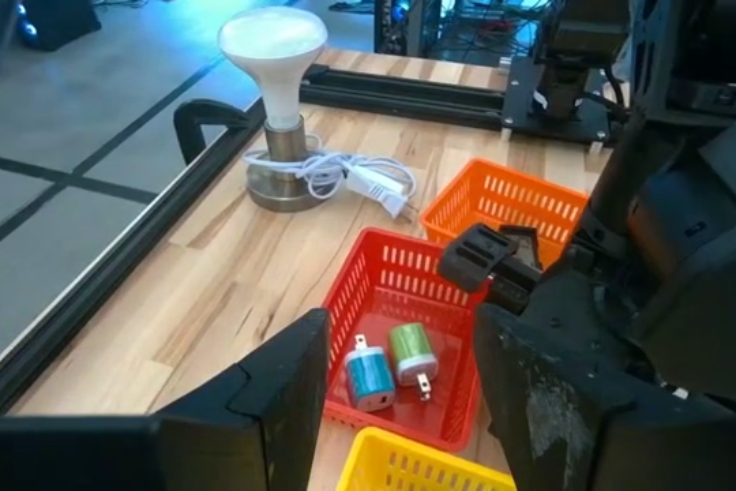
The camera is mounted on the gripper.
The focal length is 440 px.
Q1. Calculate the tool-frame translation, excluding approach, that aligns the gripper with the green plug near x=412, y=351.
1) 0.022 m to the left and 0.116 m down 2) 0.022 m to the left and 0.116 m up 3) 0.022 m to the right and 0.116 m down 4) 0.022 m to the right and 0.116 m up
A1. 3)

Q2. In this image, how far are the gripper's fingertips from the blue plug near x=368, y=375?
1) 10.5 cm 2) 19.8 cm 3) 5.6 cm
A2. 2)

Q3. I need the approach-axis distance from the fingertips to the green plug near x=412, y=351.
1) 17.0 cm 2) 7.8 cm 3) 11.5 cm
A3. 1)

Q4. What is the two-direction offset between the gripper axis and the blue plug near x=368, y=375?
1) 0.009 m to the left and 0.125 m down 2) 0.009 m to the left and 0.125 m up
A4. 1)

